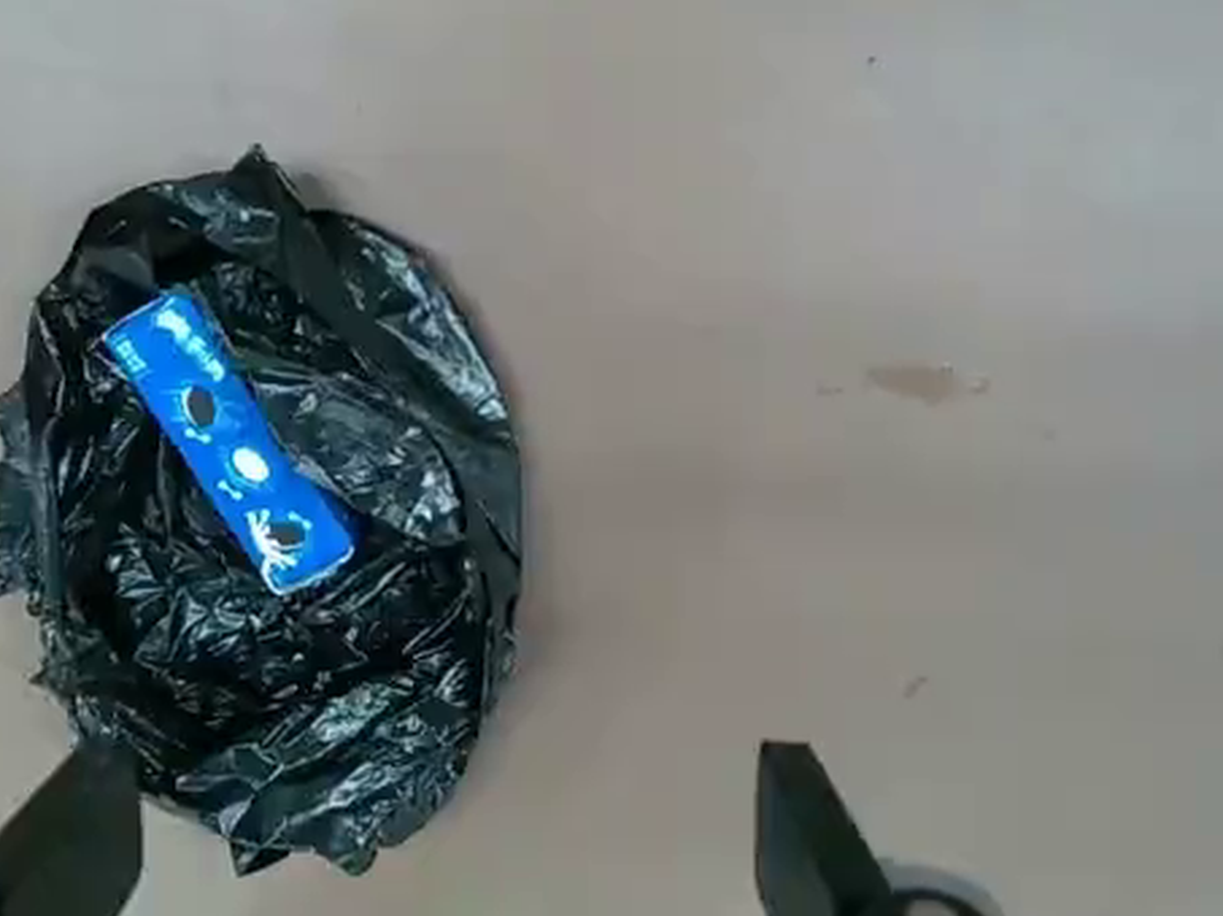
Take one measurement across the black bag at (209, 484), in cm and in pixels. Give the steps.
Physical span ≈ 32.4 cm
Edge pixels: (25, 365), (505, 676)
Span in pixels = √((505 − 25)² + (676 − 365)²) = 572 px
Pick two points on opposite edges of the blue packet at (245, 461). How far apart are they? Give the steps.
Physical span ≈ 17.8 cm
Edge pixels: (142, 309), (324, 577)
Span in pixels = √((324 − 142)² + (577 − 309)²) = 324 px
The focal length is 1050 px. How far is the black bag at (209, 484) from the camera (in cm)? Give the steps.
Distance from the camera = focal length × physical span / span in pixels = 1050 × 32.4 / 572 = 59.5 cm
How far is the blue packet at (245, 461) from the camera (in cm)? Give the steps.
Distance from the camera = focal length × physical span / span in pixels = 1050 × 17.8 / 324 = 57.7 cm
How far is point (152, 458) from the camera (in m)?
0.62
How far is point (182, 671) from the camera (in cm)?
65.4
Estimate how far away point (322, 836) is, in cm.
60.2
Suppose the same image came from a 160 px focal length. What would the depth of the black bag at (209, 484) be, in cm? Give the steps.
Distance from the camera = focal length × physical span / span in pixels = 160 × 32.4 / 572 = 9.1 cm
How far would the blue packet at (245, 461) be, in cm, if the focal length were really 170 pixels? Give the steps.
Distance from the camera = focal length × physical span / span in pixels = 170 × 17.8 / 324 = 9.3 cm
